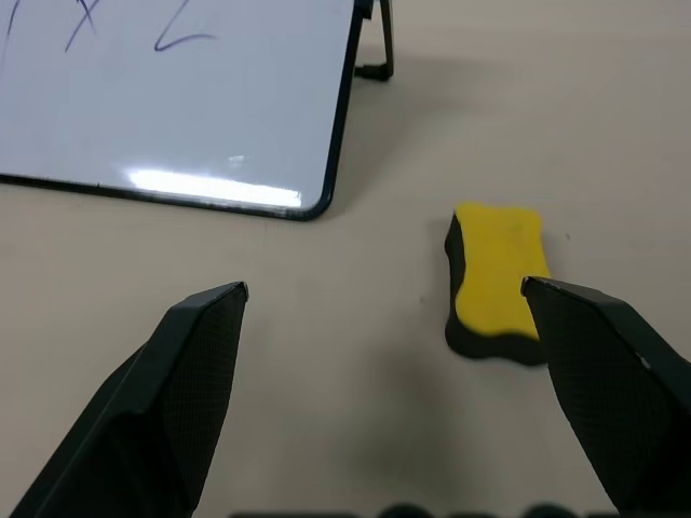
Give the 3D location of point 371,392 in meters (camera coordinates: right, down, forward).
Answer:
(0.011, 0.045, 0.143)

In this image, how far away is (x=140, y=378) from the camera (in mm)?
62

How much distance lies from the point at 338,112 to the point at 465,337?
0.13 meters

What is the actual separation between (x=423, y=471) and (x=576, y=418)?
0.06m

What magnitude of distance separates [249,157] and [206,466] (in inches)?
6.50

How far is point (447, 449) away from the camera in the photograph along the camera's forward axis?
12.8cm

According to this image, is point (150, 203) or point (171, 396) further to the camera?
point (150, 203)

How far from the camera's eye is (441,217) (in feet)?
0.68

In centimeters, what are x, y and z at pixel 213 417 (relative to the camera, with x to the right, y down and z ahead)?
(-2.3, 2.9, 7.9)

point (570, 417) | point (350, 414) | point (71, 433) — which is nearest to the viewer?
point (71, 433)

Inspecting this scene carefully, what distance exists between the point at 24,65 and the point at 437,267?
25.6cm

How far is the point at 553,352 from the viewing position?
0.09 m

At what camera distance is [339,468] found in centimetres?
12.3

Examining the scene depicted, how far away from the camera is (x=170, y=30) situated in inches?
8.88

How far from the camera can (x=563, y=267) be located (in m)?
0.18

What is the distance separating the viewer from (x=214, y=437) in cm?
8.0

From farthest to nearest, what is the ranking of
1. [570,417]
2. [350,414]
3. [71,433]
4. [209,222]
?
[209,222] → [350,414] → [570,417] → [71,433]

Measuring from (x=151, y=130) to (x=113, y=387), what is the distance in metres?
0.19

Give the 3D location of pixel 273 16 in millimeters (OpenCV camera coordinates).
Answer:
(-34, -126, 220)

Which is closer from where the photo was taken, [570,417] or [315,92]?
[570,417]

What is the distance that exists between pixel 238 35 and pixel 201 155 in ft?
0.22

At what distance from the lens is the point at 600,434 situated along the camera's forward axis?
0.07 meters

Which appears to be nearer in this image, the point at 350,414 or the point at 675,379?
the point at 675,379
